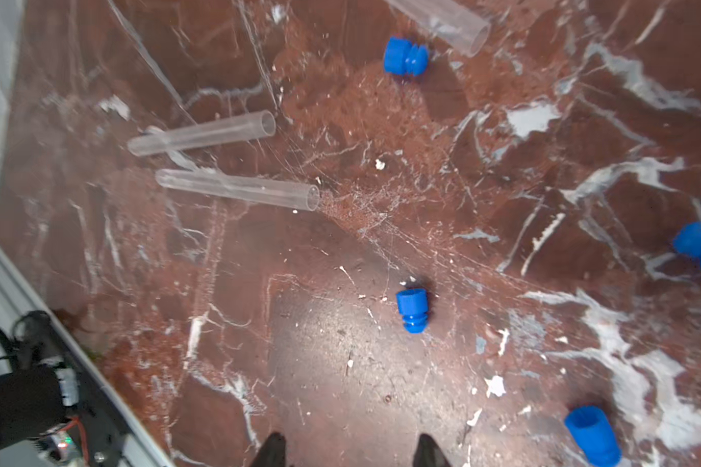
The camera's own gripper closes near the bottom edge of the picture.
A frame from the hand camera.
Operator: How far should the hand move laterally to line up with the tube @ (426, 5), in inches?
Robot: Right by 1.6 inches
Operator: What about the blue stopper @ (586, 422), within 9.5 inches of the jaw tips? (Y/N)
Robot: Y
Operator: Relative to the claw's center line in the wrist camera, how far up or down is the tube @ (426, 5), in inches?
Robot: Up by 4.5 inches
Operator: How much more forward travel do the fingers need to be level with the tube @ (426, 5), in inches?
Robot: 6.1 inches
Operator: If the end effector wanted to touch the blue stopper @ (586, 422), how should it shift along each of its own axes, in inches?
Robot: Right by 4.1 inches, then down by 1.6 inches, then forward by 1.6 inches
